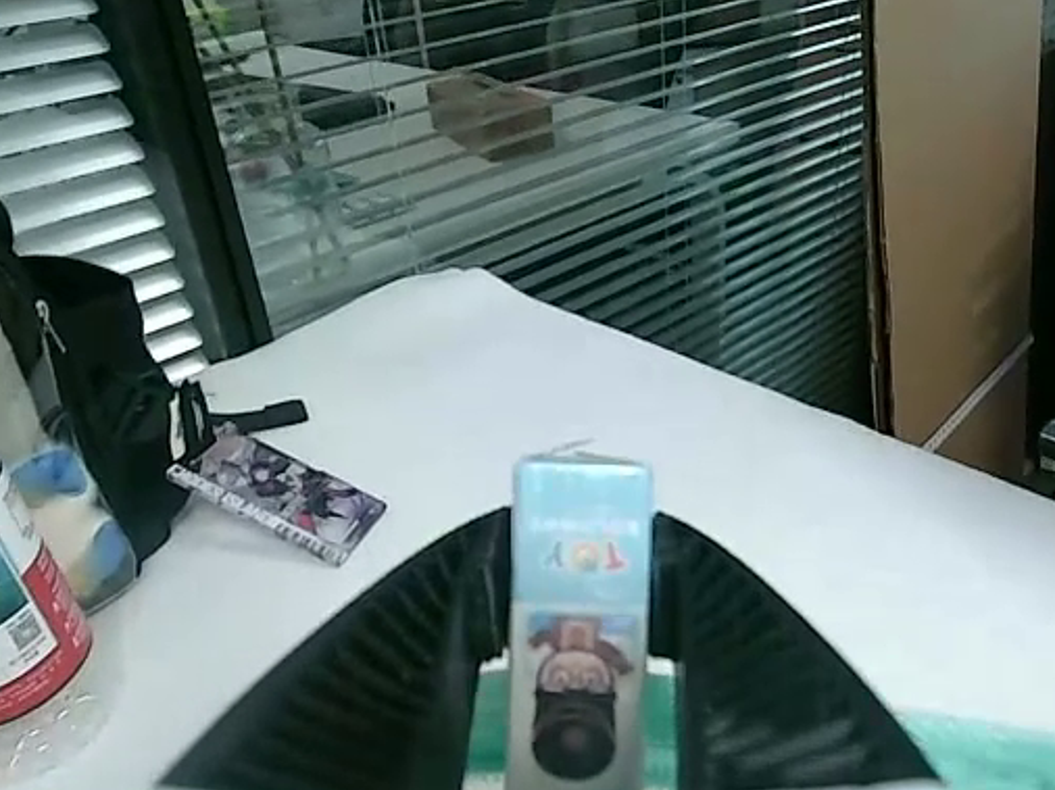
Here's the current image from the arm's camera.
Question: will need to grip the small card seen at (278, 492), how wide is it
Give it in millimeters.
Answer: 37 millimeters.

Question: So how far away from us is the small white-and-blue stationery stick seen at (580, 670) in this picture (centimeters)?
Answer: 12.8 centimeters.

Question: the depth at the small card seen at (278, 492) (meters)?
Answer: 0.453 meters.

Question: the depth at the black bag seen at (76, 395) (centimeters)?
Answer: 41.0 centimeters.

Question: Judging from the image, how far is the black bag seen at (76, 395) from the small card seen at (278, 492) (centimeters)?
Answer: 9.7 centimeters.

